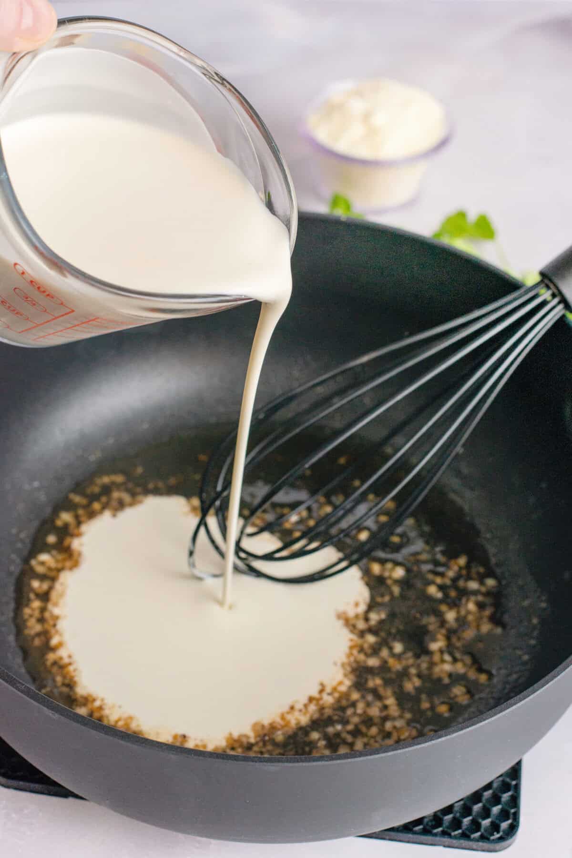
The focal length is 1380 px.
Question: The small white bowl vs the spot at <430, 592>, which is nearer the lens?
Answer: The spot at <430, 592>

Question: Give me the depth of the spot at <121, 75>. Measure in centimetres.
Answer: 52.3 cm

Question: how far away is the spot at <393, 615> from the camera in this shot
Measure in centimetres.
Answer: 59.7 cm

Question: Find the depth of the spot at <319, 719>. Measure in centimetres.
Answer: 56.4 cm

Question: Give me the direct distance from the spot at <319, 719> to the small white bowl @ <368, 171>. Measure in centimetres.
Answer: 30.8 cm

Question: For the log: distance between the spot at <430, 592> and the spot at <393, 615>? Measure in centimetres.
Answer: 2.0 cm

